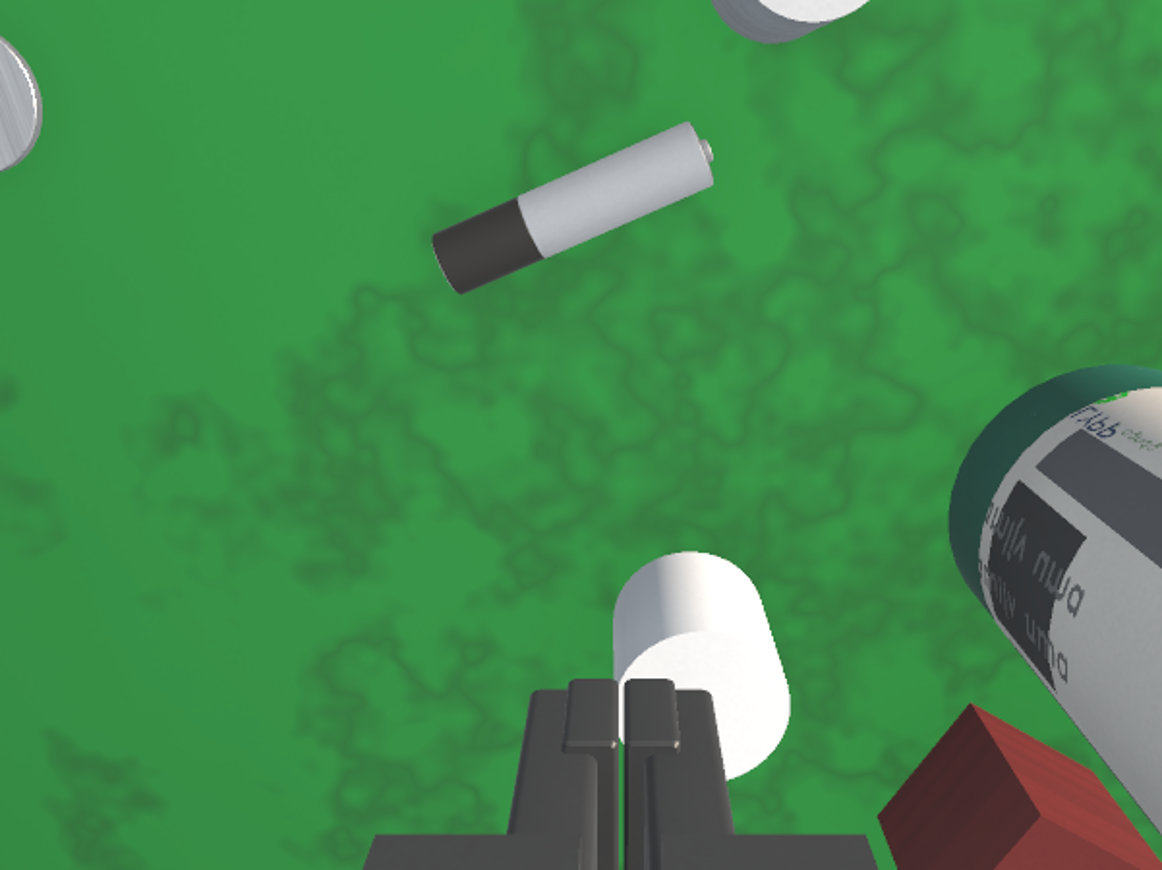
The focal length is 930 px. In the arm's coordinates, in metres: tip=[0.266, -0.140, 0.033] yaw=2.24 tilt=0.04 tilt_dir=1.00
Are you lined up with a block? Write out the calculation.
Block: pixel (1008, 807)
Going straight down, the gripper lands at: (618, 593)
Offset right in the image ~ 0.066 m
Offset up in the image ~ -0.028 m
Image right, in the arm's axes = (cos(yaw), sin(yaw)) = (cos(2.24), sin(2.24)) = (-0.620, 0.784)
Image up, in the arm's axes = (-sin(yaw), cos(yaw)) = (-0.784, -0.620)
Move = offset right * image right + offset up * image up = 0.066 * (-0.620, 0.784) + (-0.028) * (-0.784, -0.620) = (-0.019, 0.069) m
New position = tip + move = (0.266, -0.140) + (-0.019, 0.069) = (0.247, -0.071) m
Distance to move = sqrt((-0.019)**2 + 0.069**2) = 0.072 m
Lined up (within 0.02 m)? 0.072 >= 0.02, so no
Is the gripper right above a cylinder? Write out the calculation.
Cylinder: pixel (704, 646)
Going straight down, the gripper lands at: (618, 593)
Offset right in the image ~ 0.013 m
Offset up in the image ~ 0.005 m (measured parallel to the ground, though from here the point appears below the landing spot)
Image right, in the arm's axes = (cos(yaw), sin(yaw)) = (cos(2.24), sin(2.24)) = (-0.620, 0.784)
Image up, in the arm's axes = (-sin(yaw), cos(yaw)) = (-0.784, -0.620)
Move = offset right * image right + offset up * image up = 0.013 * (-0.620, 0.784) + 0.005 * (-0.784, -0.620) = (-0.012, 0.007) m
New position = tip + move = (0.266, -0.140) + (-0.012, 0.007) = (0.254, -0.133) m
Distance to move = sqrt((-0.012)**2 + 0.007**2) = 0.014 m
Lined up (within 0.02 m)? 0.014 < 0.02, so yes
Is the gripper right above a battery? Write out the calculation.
Battery: pixel (575, 207)
Going straight down, the gripper lands at: (618, 593)
Offset right in the image ~ -0.007 m
Offset up in the image ~ 0.070 m
Image right, in the arm's axes = (cos(yaw), sin(yaw)) = (cos(2.24), sin(2.24)) = (-0.620, 0.784)
Image up, in the arm's axes = (-sin(yaw), cos(yaw)) = (-0.784, -0.620)
Move = offset right * image right + offset up * image up = -0.007 * (-0.620, 0.784) + 0.070 * (-0.784, -0.620) = (-0.051, -0.049) m
New position = tip + move = (0.266, -0.140) + (-0.051, -0.049) = (0.215, -0.189) m
Distance to move = sqrt((-0.051)**2 + (-0.049)**2) = 0.071 m
Lined up (within 0.02 m)? 0.071 >= 0.02, so no
